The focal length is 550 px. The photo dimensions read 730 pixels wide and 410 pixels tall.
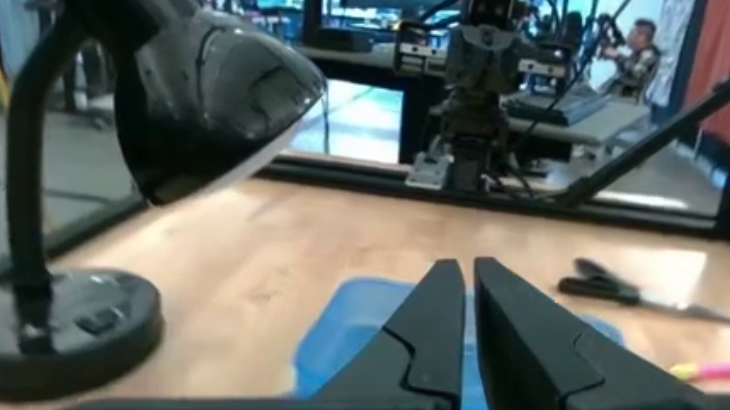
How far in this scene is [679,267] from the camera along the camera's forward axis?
24.16 inches

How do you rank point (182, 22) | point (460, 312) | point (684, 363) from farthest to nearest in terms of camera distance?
point (684, 363) → point (182, 22) → point (460, 312)

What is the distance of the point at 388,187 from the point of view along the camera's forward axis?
779mm

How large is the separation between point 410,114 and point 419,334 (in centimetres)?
112.3

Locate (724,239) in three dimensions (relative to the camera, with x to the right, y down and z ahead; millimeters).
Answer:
(479, 46, 697)

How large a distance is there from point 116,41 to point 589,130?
89.8 centimetres

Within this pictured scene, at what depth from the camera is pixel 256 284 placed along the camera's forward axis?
52.1 cm

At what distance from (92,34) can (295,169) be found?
1.660 feet

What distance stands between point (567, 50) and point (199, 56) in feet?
1.32

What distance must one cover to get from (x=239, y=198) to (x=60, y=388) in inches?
15.16

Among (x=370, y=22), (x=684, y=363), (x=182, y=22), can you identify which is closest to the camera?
(x=182, y=22)

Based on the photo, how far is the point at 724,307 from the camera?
526mm

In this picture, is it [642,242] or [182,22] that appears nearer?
[182,22]

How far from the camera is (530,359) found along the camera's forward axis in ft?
0.23

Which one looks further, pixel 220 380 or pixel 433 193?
pixel 433 193

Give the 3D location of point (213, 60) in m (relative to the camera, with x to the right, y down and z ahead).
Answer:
(-0.087, -0.084, 0.322)

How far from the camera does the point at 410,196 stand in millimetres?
773

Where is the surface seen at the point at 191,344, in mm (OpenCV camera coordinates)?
(-130, 105, 432)

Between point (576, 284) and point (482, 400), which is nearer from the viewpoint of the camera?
point (482, 400)

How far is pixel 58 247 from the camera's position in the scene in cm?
54.6

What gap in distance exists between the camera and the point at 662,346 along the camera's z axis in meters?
0.46

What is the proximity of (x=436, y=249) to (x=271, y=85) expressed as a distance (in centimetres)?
34.0

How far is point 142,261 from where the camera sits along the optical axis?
0.55 metres
